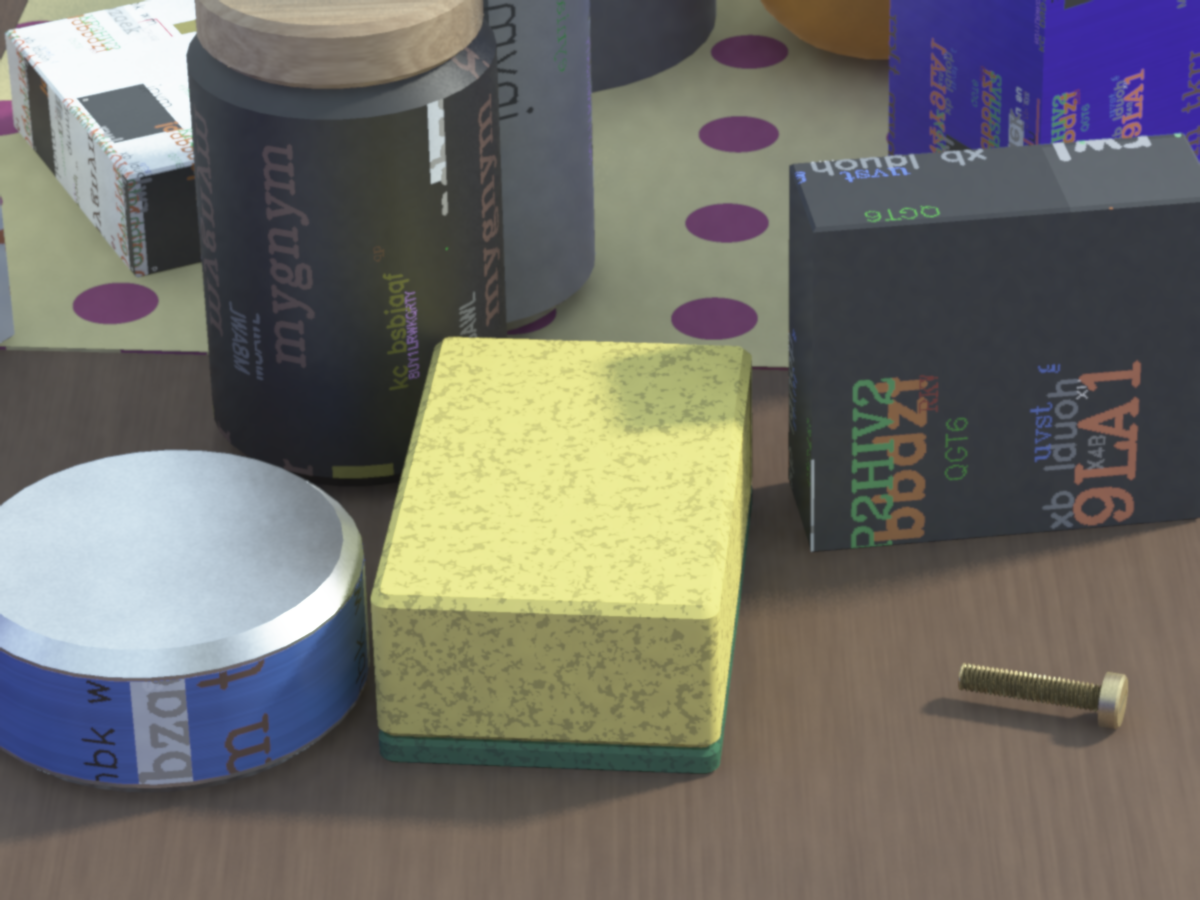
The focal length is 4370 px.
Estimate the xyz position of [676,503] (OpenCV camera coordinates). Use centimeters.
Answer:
(1.6, 1.1, 90.6)

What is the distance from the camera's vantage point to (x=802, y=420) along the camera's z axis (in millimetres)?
960

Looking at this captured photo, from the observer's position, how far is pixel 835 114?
1.144 m

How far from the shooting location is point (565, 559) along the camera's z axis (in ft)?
2.915

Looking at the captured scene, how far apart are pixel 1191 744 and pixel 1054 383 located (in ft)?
0.305

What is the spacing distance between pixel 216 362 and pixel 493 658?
0.140 m

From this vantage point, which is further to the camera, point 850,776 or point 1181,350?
point 1181,350

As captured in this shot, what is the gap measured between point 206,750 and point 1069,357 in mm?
208

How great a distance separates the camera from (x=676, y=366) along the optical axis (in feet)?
3.131

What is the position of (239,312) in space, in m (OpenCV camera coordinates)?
(-0.080, -0.031, 0.971)

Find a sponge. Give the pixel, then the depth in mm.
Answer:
(567, 557), 889 mm

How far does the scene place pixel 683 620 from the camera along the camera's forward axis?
0.873 meters

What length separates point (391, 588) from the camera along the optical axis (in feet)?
2.889

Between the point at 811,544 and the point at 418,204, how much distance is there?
114 mm

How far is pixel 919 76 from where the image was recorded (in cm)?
104.0

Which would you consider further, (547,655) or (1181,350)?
(1181,350)

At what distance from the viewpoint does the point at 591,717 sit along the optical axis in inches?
34.93

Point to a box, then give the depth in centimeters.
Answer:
[994, 341], 94.1 centimeters
